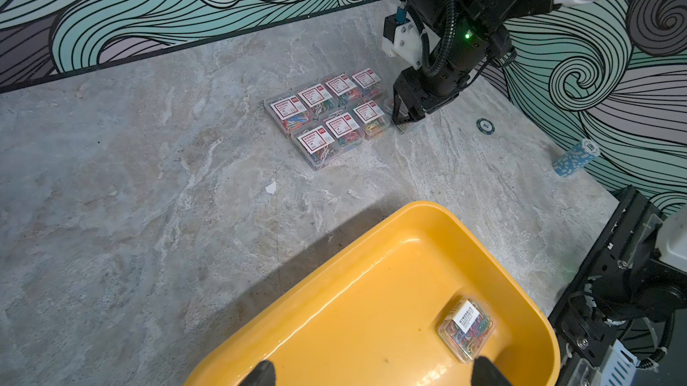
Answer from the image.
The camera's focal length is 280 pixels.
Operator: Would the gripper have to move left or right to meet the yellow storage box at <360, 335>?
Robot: Left
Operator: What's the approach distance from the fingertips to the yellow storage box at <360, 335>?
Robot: 0.171 m
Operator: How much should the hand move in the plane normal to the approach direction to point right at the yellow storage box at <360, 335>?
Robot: Left by 0.015 m; down by 0.187 m
